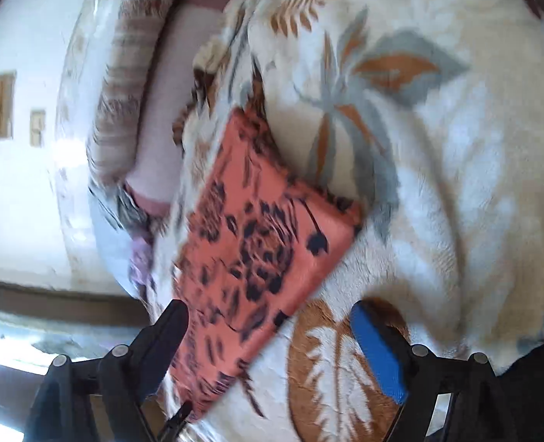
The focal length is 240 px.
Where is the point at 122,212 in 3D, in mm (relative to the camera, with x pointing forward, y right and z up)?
(753, -549, 38)

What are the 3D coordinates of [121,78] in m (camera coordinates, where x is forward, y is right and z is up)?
(0.412, -0.357, 0.351)

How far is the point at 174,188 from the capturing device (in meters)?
0.707

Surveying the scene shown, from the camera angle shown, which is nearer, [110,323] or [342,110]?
[342,110]

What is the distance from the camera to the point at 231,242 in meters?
0.193

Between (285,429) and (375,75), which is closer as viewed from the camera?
(375,75)

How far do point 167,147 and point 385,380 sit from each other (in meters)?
0.704

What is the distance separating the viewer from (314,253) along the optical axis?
10.9 centimetres

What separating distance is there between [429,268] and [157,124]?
2.267ft

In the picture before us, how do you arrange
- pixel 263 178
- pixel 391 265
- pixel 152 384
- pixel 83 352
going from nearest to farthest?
pixel 152 384 < pixel 391 265 < pixel 263 178 < pixel 83 352

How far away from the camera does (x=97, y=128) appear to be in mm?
463

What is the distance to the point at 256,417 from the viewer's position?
6.42 inches

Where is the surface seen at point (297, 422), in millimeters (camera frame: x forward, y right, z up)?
(122, 19, -142)

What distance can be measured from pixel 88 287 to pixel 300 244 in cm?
163.4

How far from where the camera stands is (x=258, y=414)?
162 millimetres

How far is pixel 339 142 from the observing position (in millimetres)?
130

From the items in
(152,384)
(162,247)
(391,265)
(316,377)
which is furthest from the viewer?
(162,247)

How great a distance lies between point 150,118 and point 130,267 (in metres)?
0.622

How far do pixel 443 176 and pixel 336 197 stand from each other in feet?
0.189

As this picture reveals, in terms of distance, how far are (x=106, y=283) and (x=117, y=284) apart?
0.079 meters

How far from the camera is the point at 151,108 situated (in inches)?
21.56

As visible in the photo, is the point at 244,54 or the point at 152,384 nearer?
the point at 152,384

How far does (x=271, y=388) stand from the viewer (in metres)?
0.153
